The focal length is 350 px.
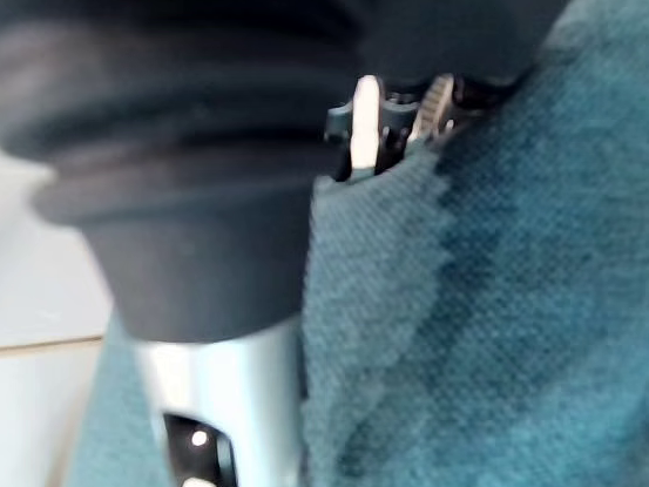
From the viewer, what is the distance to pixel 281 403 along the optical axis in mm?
69

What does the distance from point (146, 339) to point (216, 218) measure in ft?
0.09

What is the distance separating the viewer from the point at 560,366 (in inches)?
3.52

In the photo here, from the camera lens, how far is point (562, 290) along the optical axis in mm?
94

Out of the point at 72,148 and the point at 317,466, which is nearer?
the point at 72,148

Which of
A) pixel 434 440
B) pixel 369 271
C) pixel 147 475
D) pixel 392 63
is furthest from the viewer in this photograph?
pixel 147 475

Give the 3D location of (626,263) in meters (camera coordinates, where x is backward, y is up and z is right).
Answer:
(-0.095, -0.006, 0.084)

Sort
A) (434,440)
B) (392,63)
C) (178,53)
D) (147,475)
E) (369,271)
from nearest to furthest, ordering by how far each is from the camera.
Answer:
(178,53)
(392,63)
(434,440)
(369,271)
(147,475)

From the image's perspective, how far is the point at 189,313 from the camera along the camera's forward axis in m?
0.06

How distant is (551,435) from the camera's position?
0.09 meters

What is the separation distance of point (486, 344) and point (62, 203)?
9.8 cm

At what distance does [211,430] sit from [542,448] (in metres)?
0.08

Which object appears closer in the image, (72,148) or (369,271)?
(72,148)

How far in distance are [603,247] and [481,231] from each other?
0.106ft

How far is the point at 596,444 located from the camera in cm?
8.8

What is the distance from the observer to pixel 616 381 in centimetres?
9.0

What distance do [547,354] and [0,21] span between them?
0.398 ft

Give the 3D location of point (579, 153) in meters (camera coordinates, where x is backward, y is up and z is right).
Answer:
(-0.100, 0.026, 0.073)

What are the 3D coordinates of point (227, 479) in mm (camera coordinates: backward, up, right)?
(-65, -45, -19)

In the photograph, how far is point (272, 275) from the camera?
6.3cm

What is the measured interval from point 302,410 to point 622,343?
0.09m

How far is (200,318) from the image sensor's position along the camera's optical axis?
0.200 ft

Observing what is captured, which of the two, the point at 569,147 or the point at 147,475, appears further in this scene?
the point at 147,475
